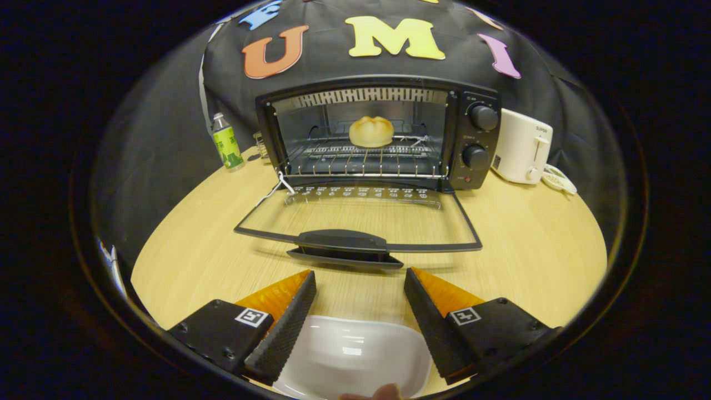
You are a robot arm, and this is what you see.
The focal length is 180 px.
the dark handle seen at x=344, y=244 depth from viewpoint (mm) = 142
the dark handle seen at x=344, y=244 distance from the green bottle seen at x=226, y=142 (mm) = 464
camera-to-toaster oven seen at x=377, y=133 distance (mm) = 241
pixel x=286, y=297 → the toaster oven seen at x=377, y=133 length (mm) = 249
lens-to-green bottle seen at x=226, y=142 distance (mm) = 351
